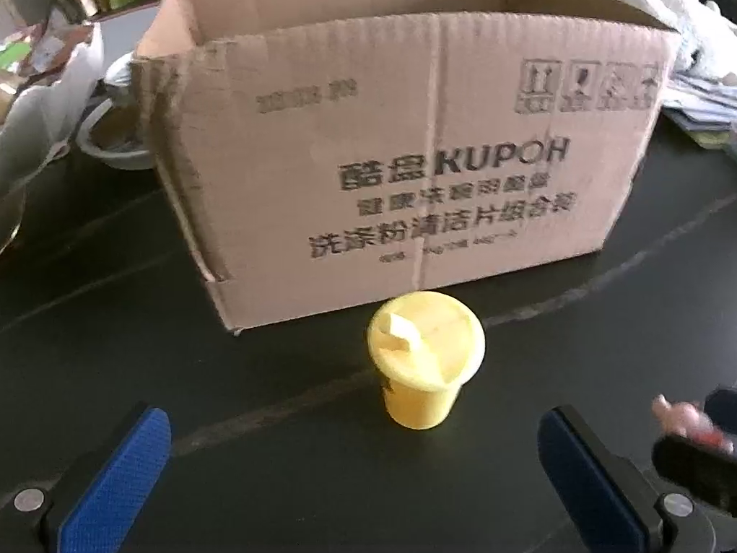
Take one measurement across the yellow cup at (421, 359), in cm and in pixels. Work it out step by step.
Real size ≈ 4.0 cm
Edges: (380, 372), (484, 340)
Size in the image = √((484 − 380)² + (372 − 340)²) = 109 px
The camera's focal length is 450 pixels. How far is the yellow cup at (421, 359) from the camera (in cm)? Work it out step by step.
Distance from the camera = focal length × real size ÷ size in the image = 450 × 4.0 ÷ 109 = 16.5 cm
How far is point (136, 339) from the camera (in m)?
0.23
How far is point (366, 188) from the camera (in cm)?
17.3
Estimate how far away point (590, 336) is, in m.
0.21
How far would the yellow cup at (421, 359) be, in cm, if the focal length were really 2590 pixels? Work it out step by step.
Distance from the camera = focal length × real size ÷ size in the image = 2590 × 4.0 ÷ 109 = 95.0 cm
